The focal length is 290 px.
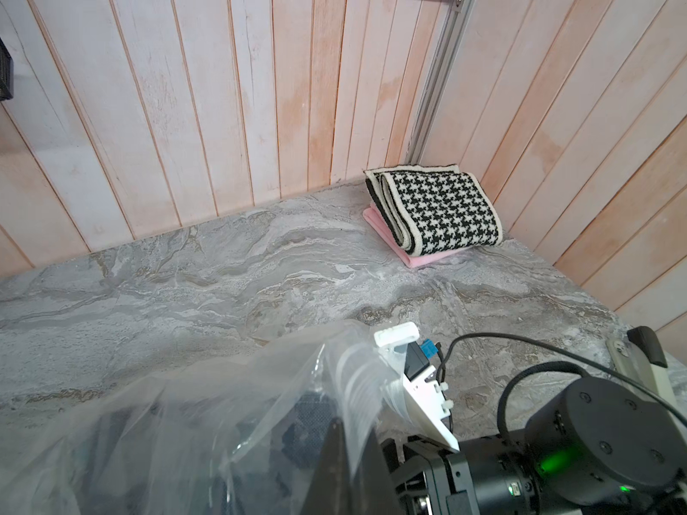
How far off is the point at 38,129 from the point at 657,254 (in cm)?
95.4

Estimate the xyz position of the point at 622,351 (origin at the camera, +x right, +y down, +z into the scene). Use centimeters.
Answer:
(46.3, 14.6, 46.3)

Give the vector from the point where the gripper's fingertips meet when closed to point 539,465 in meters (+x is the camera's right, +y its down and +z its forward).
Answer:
(0.124, 0.073, 0.086)

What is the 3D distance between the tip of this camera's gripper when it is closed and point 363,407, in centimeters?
0.9

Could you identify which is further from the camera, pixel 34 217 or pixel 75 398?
pixel 34 217

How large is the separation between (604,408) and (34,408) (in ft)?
1.689

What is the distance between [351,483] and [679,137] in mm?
679

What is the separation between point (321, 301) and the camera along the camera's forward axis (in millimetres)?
458

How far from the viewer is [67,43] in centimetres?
34.7

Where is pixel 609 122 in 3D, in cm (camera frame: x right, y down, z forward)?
(46.5, -22.1, 49.8)

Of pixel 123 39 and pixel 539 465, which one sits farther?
pixel 123 39

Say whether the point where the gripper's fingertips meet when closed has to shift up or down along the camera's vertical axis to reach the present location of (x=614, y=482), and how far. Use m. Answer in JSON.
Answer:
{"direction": "down", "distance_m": 0.059}

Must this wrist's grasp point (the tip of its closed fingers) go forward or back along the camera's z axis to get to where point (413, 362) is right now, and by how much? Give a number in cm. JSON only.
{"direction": "forward", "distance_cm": 13.6}

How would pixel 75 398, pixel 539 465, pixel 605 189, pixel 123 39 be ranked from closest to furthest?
1. pixel 539 465
2. pixel 75 398
3. pixel 123 39
4. pixel 605 189

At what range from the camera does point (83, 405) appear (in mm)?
321

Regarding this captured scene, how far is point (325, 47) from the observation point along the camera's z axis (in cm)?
52.3

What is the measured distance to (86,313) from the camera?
0.395m

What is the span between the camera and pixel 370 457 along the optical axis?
73 millimetres

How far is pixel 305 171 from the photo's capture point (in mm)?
647

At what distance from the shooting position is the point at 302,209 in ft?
1.986

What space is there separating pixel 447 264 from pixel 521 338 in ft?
0.562

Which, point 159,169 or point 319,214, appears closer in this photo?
point 159,169

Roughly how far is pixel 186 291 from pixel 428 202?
429 mm

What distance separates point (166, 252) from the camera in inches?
18.90

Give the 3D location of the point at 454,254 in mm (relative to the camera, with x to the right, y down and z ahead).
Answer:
(225, -5, 577)

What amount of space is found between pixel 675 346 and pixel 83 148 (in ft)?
3.335

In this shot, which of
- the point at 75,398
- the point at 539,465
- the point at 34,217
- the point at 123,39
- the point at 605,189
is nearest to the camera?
the point at 539,465
